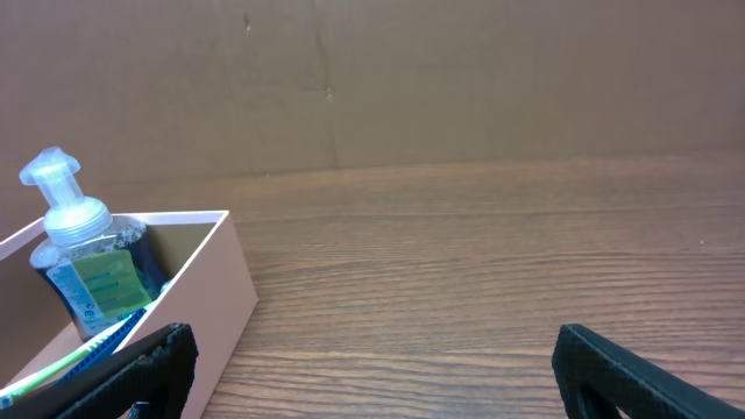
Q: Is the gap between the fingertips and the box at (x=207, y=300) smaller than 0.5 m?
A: yep
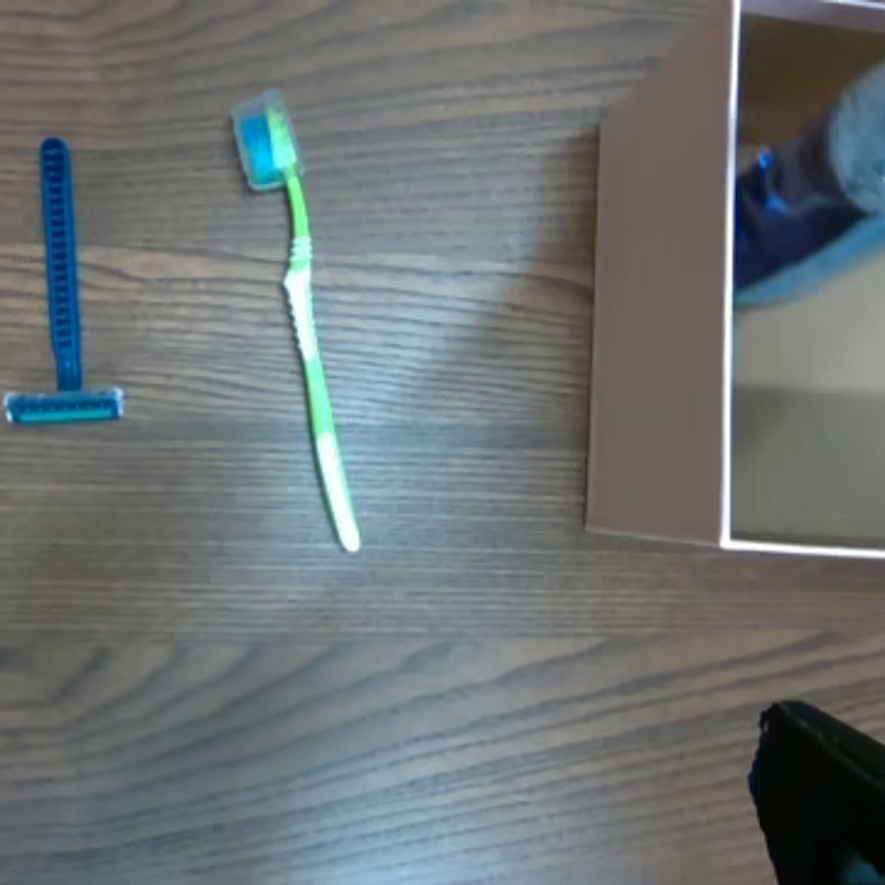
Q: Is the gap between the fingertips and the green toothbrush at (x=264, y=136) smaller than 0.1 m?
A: nope
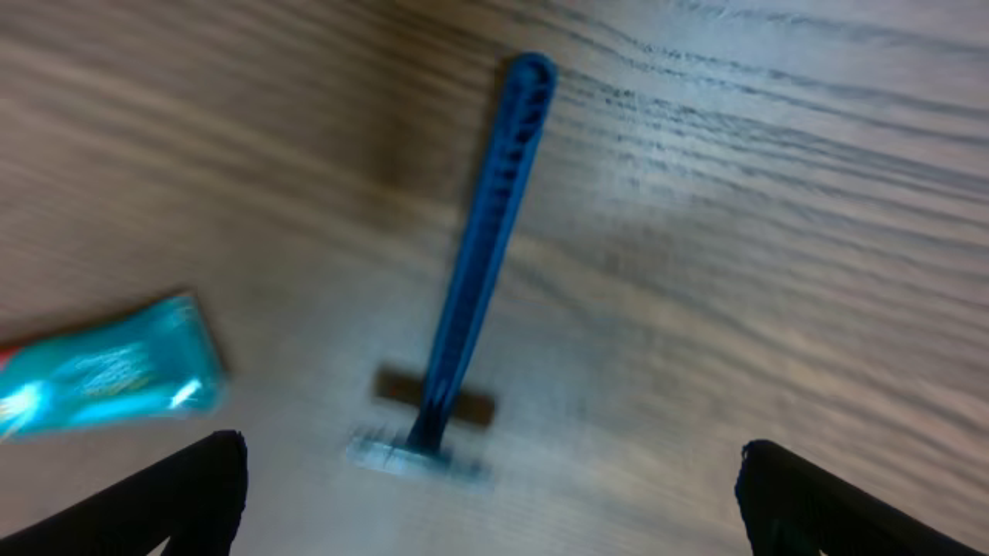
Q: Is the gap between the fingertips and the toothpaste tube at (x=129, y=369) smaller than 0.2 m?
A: yep
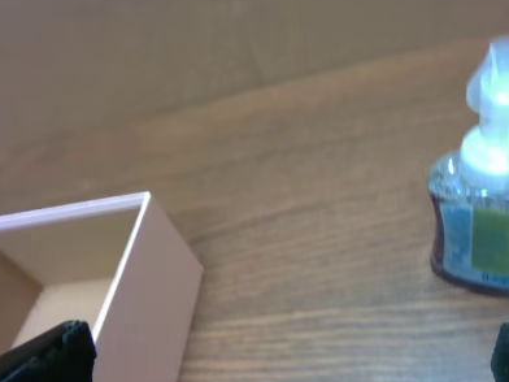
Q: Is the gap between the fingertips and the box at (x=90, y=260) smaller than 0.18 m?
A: nope
